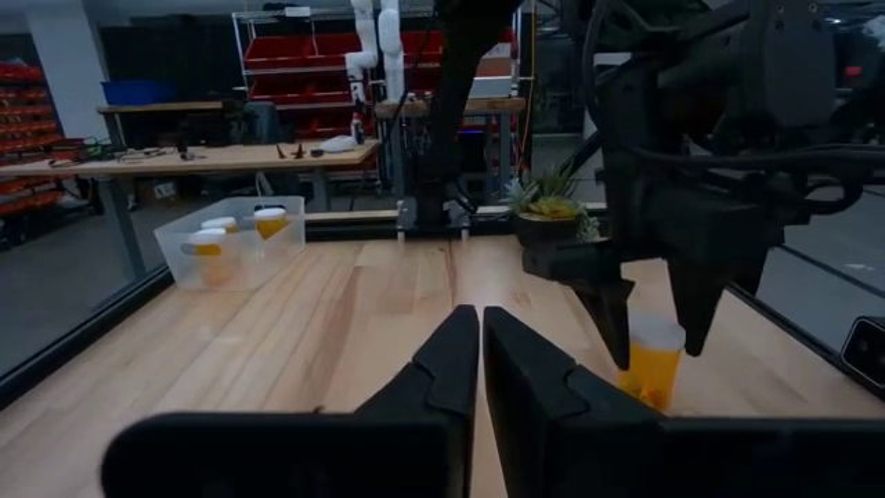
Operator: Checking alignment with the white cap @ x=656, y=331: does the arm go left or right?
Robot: I'd say right.
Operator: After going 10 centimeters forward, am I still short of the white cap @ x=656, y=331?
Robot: yep
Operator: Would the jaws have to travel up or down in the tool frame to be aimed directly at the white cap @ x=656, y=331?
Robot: Move down.
